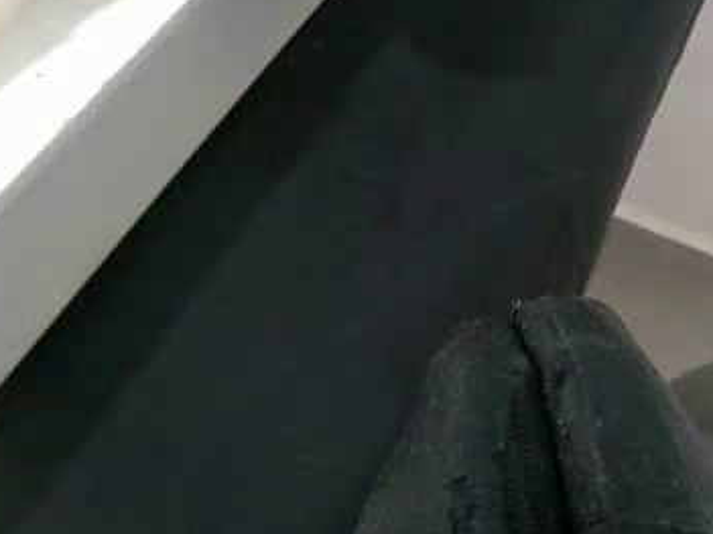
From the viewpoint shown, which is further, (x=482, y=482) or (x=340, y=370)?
(x=340, y=370)

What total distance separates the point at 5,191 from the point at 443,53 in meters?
0.099

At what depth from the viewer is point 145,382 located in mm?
163

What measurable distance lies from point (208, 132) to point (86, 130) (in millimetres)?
35

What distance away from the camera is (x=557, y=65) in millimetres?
193

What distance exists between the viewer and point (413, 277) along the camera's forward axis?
16.9 centimetres

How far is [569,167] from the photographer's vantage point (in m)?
0.180

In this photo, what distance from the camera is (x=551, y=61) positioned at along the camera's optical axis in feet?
0.636

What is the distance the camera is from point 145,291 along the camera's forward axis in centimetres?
17.3

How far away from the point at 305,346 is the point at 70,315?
0.047m

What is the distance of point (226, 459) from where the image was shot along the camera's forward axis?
0.154 m

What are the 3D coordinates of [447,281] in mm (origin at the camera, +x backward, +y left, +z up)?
(-168, -19, -3)

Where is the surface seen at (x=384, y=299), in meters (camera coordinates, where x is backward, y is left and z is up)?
(-0.167, -0.006, -0.006)

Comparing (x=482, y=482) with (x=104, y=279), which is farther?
(x=104, y=279)

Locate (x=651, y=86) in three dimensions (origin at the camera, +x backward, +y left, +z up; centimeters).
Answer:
(-19.6, -7.3, 4.5)

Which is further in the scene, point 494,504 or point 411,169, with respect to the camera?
point 411,169

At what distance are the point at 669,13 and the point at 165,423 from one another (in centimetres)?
15.6

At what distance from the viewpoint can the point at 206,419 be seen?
15.8 cm

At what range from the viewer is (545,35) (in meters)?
0.198

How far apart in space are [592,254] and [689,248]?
0.749 m

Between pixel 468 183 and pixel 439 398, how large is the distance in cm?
10.5
